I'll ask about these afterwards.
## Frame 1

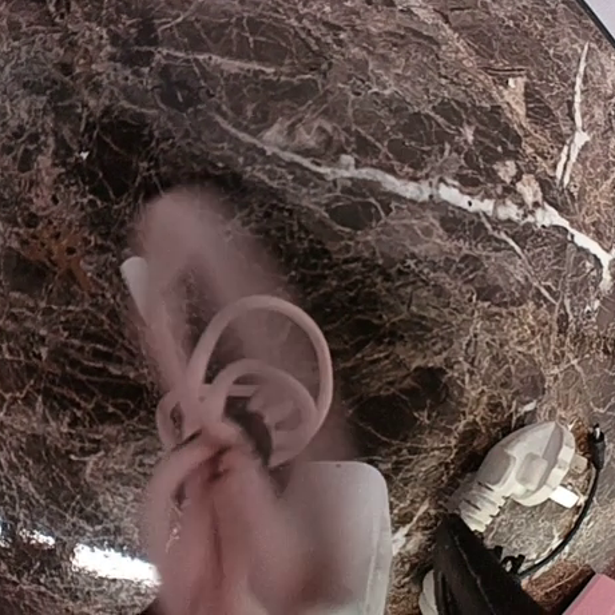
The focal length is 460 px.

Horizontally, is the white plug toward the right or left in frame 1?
Right
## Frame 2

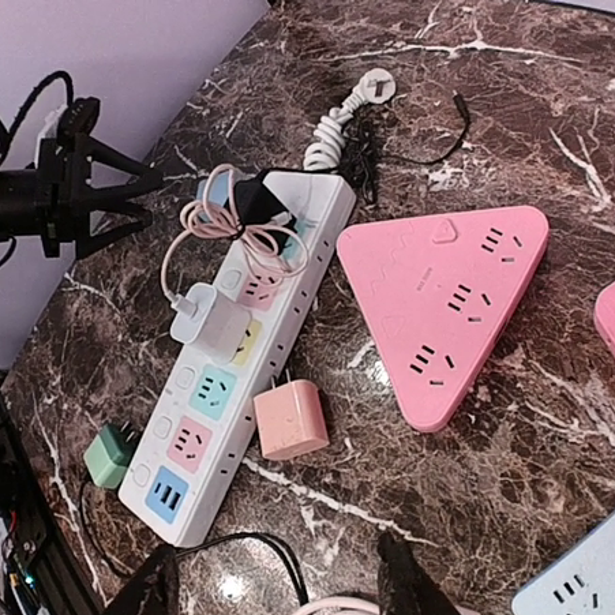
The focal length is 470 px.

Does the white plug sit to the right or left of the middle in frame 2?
Left
